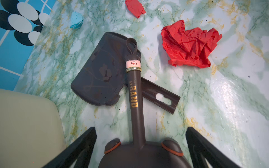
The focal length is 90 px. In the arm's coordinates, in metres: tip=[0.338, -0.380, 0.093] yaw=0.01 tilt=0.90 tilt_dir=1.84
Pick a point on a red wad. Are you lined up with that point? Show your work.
Red wad: at (189, 45)
Going straight down, the gripper lands at: (152, 126)
Gap right in the picture: about 0.076 m
Gap up in the picture: about 0.125 m
Picture right, in the arm's axes = (cos(yaw), sin(yaw)) = (cos(0.01), sin(0.01)) = (1.000, 0.010)
Picture up, in the arm's axes = (-sin(yaw), cos(yaw)) = (-0.010, 1.000)
Move = gap right * picture right + gap up * picture up = 0.076 * (1.000, 0.010) + 0.125 * (-0.010, 1.000) = (0.075, 0.126) m
Target = tip + move = (0.338, -0.380) + (0.075, 0.126) = (0.413, -0.254) m
Distance to move = sqrt(0.075^2 + 0.126^2) = 0.147 m
Lined up (within 0.02 m)? 0.147 >= 0.02, so no
